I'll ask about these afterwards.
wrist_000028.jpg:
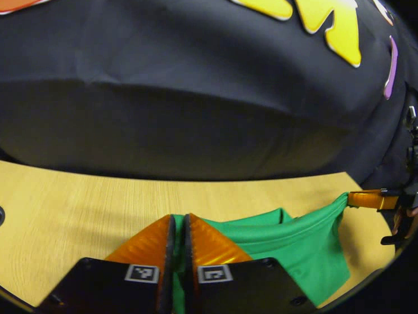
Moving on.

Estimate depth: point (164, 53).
approx. 16.7 centimetres
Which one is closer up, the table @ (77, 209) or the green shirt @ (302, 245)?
the table
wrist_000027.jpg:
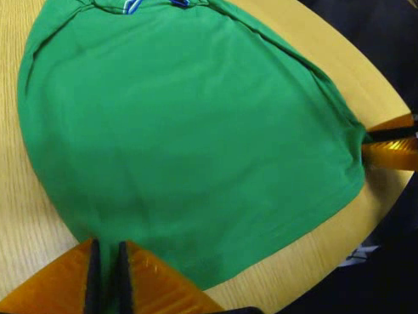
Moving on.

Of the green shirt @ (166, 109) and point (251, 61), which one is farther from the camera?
point (251, 61)
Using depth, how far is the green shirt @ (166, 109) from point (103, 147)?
approx. 5.9 centimetres
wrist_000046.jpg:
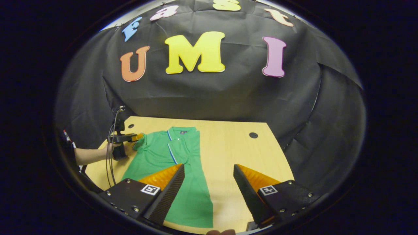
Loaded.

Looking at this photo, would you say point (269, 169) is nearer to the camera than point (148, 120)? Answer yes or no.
yes
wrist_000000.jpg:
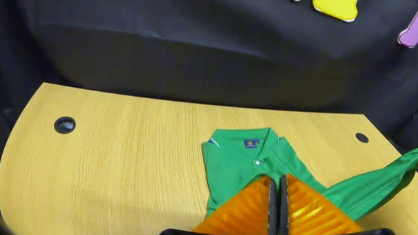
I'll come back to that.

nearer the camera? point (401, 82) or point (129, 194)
point (129, 194)
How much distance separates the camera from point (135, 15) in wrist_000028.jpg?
approx. 12.8 centimetres
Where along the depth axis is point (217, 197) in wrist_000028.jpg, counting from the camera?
approx. 30.0 centimetres
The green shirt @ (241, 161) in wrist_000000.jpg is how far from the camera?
approx. 44.0 centimetres
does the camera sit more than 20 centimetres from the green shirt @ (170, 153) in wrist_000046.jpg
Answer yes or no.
yes
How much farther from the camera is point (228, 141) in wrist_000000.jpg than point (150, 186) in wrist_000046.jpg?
41.7 centimetres
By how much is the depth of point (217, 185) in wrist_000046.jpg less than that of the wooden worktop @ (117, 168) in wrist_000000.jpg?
7.2 centimetres
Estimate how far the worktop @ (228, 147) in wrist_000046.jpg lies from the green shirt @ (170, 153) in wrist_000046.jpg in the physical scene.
approx. 27.1 centimetres
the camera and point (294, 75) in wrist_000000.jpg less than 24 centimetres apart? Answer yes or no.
no
